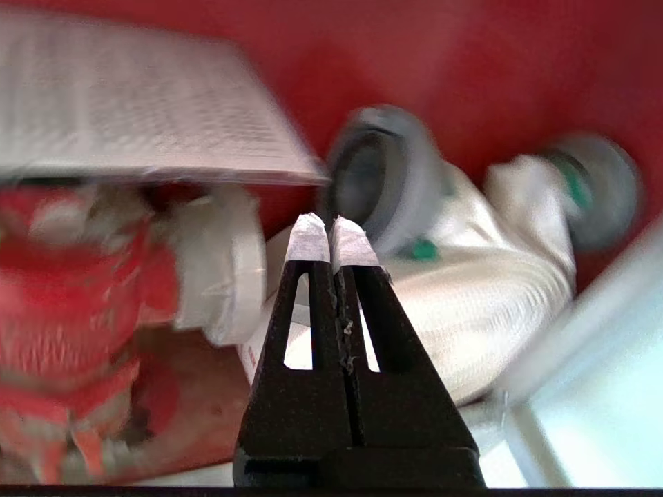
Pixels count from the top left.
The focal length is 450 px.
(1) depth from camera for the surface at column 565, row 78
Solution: I'd say 413 mm.
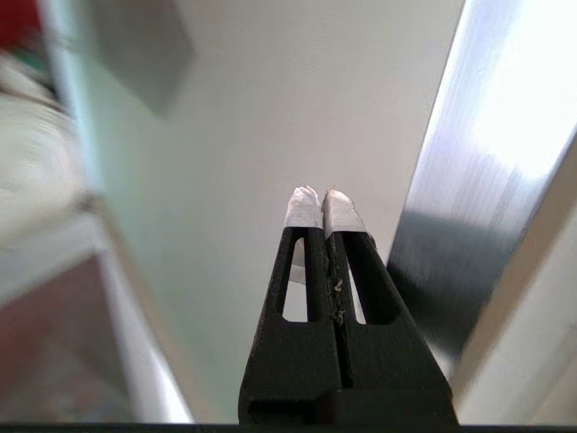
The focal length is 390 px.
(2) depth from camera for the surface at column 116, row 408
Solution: I'd say 919 mm.
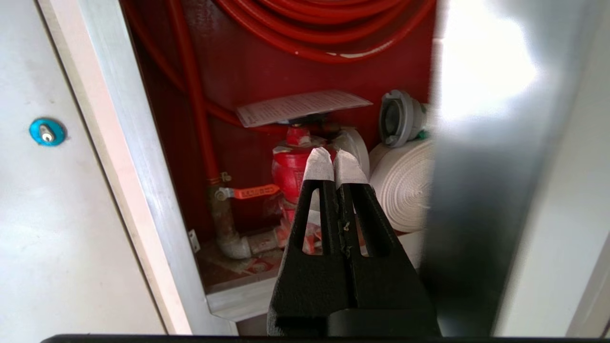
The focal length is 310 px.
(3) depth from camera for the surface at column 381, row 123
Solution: I'd say 631 mm.
